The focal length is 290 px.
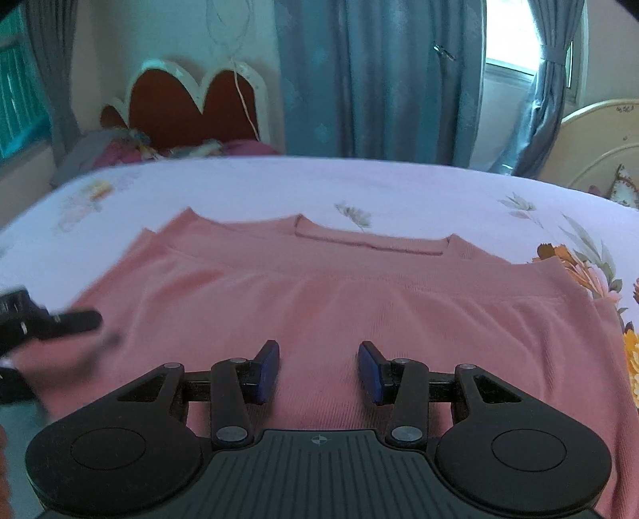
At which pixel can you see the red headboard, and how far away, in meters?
(192, 104), 1.303 meters

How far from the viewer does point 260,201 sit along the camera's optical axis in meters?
0.38

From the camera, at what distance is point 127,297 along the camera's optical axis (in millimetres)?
243

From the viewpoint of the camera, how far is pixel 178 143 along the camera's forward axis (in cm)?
146.6

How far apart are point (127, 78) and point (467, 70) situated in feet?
6.34

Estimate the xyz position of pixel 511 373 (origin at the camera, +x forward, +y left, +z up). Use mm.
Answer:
(159, -129, -66)

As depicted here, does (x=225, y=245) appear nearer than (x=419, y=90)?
Yes

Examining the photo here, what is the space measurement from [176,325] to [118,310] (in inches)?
2.88

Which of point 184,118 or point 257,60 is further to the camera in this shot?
point 184,118

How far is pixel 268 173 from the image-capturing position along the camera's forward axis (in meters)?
0.44

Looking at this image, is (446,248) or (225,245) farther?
(225,245)

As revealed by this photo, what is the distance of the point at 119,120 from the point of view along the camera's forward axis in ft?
4.84

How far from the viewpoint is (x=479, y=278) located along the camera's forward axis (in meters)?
0.24

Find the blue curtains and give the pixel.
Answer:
(380, 80)

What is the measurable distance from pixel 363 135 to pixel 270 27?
699 millimetres

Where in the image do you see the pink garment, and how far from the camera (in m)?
[320,296], 0.231 m

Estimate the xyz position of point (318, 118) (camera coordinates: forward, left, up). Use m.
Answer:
(1.157, -0.008, 0.669)

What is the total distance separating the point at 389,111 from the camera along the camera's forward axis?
3.469 ft

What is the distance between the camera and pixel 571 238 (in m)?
0.27

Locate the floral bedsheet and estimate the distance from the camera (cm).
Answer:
(360, 188), 38.0 cm

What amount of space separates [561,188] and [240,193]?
0.53 metres
